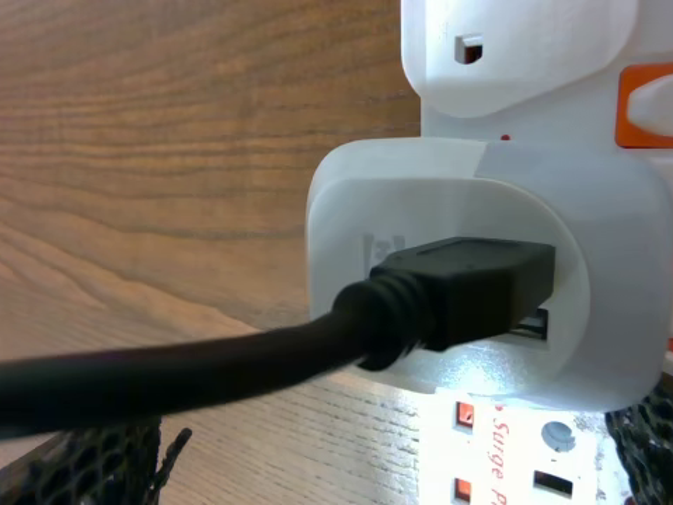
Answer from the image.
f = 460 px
For the spot at (505, 226) versus the spot at (272, 145), closer to the camera is the spot at (505, 226).
Weighing the spot at (623, 445) against the spot at (27, 211) for camera distance, the nearer is the spot at (623, 445).
The spot at (652, 312) has a depth from the camera of 61 millimeters.
A straight line from the spot at (652, 312) to the spot at (27, 211) would be 333 millimeters long.
The real-world distance between the spot at (222, 282) and the spot at (505, 226) is approximately 154 millimeters.
Between the spot at (90, 330) and the spot at (222, 282), the one that comes first in depth is the spot at (222, 282).
Straight-line distance, the spot at (272, 145) to the spot at (90, 330): 181 millimeters.
